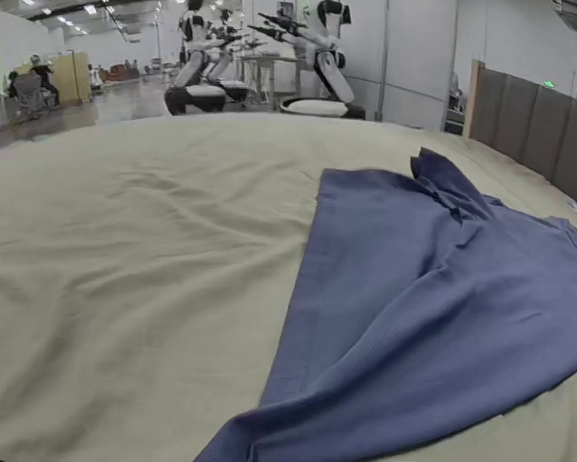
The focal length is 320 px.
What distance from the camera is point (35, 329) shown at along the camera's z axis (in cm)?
16.6

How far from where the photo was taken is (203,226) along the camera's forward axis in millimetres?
308

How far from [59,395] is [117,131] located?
0.809m

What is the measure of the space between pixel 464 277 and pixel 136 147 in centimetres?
58.3

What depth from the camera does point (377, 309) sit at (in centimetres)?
22.1

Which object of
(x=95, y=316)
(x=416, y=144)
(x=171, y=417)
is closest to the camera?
(x=171, y=417)

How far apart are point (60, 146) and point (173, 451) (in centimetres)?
81.5

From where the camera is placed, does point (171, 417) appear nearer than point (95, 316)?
Yes

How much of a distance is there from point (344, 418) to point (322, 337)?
5.7cm

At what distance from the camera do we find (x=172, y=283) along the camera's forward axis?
226mm

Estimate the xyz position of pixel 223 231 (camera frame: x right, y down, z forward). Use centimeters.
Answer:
(-6.0, 0.0, 30.1)

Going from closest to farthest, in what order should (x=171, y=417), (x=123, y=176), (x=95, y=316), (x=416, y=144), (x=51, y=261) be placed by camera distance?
(x=171, y=417)
(x=95, y=316)
(x=51, y=261)
(x=123, y=176)
(x=416, y=144)

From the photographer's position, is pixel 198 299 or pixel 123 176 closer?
pixel 198 299

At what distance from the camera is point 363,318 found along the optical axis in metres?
0.213

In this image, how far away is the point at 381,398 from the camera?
0.531 feet

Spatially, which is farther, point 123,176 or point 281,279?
point 123,176

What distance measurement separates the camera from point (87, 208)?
13.12 inches

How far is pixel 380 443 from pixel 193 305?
0.478ft

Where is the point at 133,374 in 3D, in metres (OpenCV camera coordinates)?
(-0.084, 0.079, 0.152)

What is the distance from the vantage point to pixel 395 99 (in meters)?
3.444

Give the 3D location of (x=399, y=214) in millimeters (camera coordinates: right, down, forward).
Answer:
(128, -23, 370)

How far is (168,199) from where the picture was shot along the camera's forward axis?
0.361m

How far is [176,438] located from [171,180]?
14.01 inches
